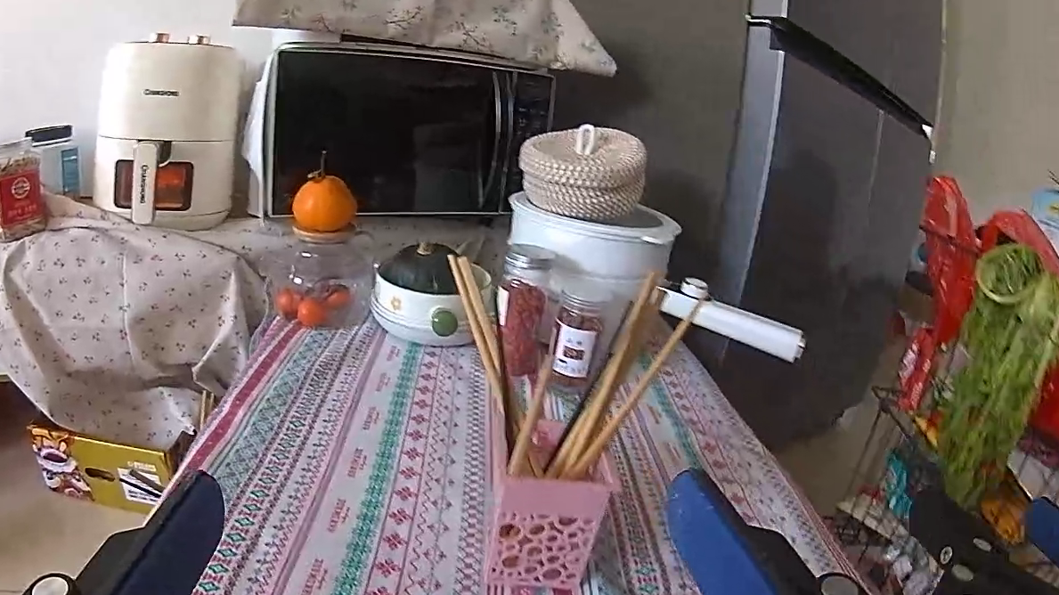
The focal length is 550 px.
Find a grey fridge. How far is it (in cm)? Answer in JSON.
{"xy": [772, 25], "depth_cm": 60.7}
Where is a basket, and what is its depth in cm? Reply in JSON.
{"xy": [590, 174], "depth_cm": 60.0}
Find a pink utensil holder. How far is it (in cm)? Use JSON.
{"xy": [545, 527], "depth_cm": 33.3}
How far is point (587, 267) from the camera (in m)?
0.647
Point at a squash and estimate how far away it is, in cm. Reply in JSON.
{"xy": [322, 206], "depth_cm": 65.7}
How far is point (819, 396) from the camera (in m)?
1.030
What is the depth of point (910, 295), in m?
1.900
